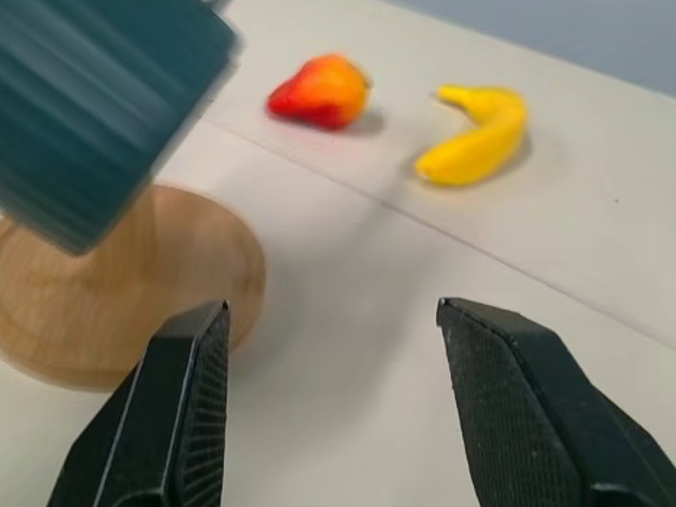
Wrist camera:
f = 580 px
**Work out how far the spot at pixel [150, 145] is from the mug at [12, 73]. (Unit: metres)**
0.035 metres

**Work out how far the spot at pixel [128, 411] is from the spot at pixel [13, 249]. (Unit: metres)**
0.227 metres

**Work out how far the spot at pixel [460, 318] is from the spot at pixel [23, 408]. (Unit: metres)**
0.182 metres

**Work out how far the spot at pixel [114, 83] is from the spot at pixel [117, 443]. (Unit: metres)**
0.102 metres

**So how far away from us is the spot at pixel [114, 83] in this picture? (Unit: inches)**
5.3 inches, roughly.

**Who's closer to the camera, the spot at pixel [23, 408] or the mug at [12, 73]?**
The mug at [12, 73] is nearer.

